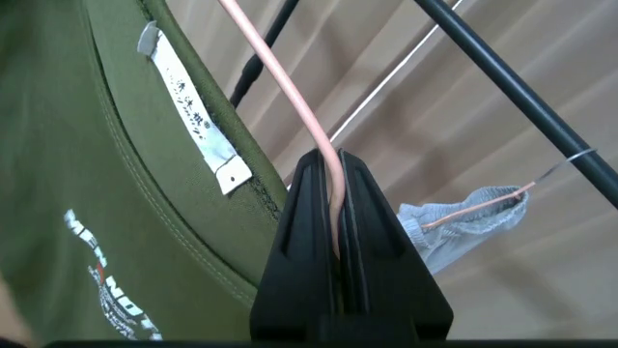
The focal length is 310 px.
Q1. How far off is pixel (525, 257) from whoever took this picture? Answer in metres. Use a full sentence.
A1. Looking through the camera, pixel (525, 257) is about 0.619 m away.

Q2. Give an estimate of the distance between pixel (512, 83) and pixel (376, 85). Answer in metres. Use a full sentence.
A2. From pixel (512, 83) to pixel (376, 85) it is 0.354 m.

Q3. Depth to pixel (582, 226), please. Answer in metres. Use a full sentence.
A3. The distance between the camera and pixel (582, 226) comes out to 0.542 m.

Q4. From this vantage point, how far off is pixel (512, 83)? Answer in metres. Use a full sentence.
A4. In camera coordinates, pixel (512, 83) has a depth of 0.339 m.

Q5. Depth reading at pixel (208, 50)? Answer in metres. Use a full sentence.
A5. Relative to the camera, pixel (208, 50) sits at a depth of 0.971 m.

